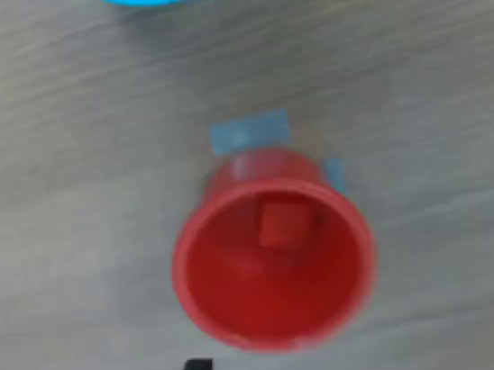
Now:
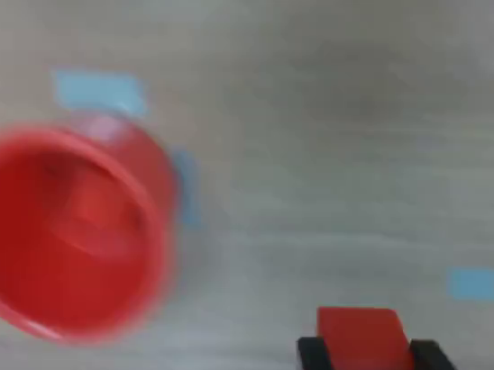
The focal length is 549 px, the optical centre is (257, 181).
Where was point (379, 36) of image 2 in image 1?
[484, 0]
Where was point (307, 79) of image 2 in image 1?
[425, 58]
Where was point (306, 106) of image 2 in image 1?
[428, 83]
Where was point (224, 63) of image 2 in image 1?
[344, 67]
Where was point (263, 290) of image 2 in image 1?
[422, 260]
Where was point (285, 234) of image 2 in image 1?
[431, 204]
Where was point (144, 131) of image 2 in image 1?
[285, 150]
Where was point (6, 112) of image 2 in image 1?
[156, 170]
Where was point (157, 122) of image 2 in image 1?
[293, 139]
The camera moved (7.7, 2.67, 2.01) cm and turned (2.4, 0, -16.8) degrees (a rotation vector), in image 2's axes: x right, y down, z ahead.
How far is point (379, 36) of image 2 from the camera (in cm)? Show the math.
Same point in image 1: (484, 0)
Lens distortion: small
With the camera's turn undone = (484, 0) rotated by (-2.4, 0, 16.8) degrees = (521, 97)
Shift in x = 521 − 379 = 142 px
Pixels from centre = 521 − 257 = 264 px
Depth = (focal length × move right − pixels from centre × move ahead) ÷ shift = (549 × 7.7 − 264 × 2.01) ÷ 142 = (4227.3 − 530.64) ÷ 142 = 3696.66 ÷ 142 = 26.0 cm
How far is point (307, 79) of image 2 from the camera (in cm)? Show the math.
Same point in image 1: (425, 58)
Lens distortion: small
With the camera's turn undone = (425, 58) rotated by (-2.4, 0, 16.8) degrees = (449, 135)
Shift in x = 449 − 307 = 142 px
Pixels from centre = 449 − 257 = 192 px
Depth = (focal length × move right − pixels from centre × move ahead) ÷ shift = (549 × 7.7 − 192 × 2.01) ÷ 142 = (4227.3 − 385.92) ÷ 142 = 3841.38 ÷ 142 = 27.1 cm
